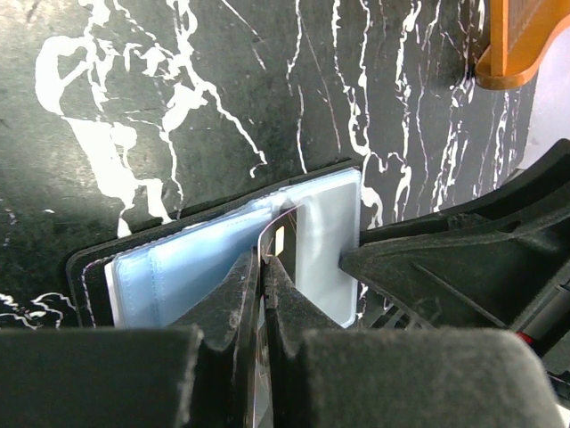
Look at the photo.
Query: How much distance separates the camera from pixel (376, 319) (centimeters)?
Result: 29.2 cm
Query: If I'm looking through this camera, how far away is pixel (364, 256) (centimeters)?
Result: 20.1 cm
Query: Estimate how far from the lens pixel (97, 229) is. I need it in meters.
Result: 0.117 m
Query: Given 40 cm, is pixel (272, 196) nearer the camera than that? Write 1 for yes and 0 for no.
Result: 1
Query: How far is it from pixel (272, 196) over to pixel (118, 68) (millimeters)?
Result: 81 mm
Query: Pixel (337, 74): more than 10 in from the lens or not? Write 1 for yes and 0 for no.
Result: 0
